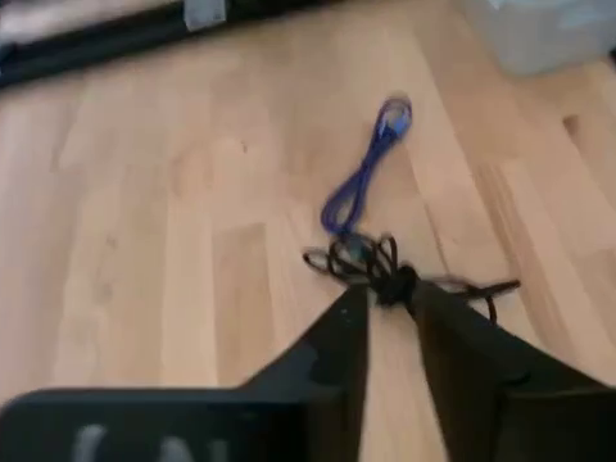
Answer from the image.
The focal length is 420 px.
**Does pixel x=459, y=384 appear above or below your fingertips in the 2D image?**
below

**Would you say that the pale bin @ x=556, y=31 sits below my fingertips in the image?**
no

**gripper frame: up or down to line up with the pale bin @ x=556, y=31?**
up

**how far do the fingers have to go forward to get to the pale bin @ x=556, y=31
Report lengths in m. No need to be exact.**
0.30 metres

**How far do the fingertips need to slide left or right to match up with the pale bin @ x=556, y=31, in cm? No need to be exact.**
right: 17 centimetres

